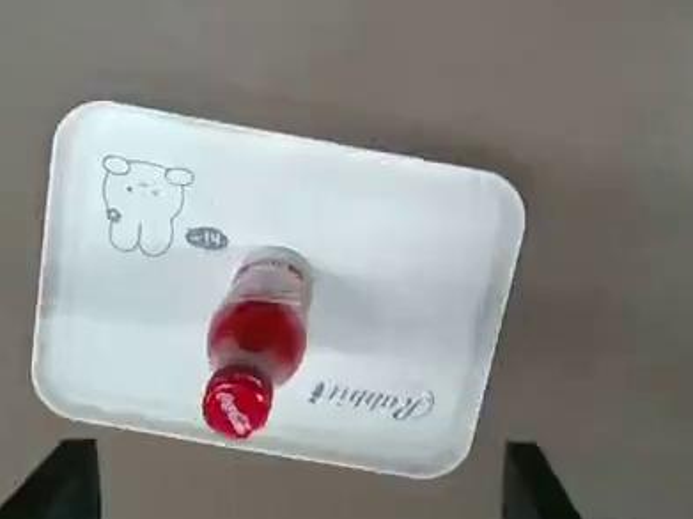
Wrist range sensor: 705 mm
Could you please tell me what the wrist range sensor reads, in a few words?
It reads 705 mm
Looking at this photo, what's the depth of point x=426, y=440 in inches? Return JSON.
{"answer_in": 19.5}
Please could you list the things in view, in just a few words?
Bottle, tray, dark gripper fingers, greyish-brown surface
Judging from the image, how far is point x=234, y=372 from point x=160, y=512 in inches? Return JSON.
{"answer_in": 10.6}
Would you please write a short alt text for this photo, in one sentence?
A small bottle with a red cap stands on a white tray decorated with a cartoon animal, seen from above.
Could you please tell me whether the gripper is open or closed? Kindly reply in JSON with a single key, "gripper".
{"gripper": "open"}
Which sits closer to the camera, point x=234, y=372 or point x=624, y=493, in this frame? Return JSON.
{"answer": "point x=234, y=372"}
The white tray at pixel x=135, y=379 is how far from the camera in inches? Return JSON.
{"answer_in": 19.1}
